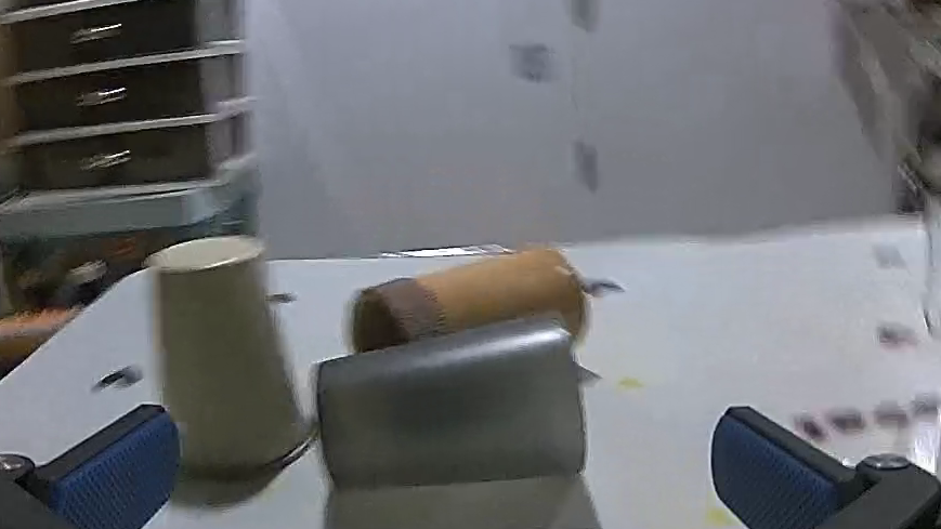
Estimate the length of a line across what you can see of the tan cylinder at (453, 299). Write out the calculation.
Real span ≈ 13.6 cm
Edge pixels: (352, 305), (582, 292)
Span in the image = √((582 - 352)² + (305 - 292)²) = 230 px
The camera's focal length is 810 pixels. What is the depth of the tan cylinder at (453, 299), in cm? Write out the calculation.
Depth = focal length · real span / span in the image = 810 · 13.6 / 230 = 47.9 cm
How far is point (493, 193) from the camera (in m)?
1.364
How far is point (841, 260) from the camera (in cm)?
64.0
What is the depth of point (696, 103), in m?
1.314
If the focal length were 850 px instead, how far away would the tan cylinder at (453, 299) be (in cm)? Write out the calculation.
Depth = focal length · real span / span in the image = 850 · 13.6 / 230 = 50.3 cm
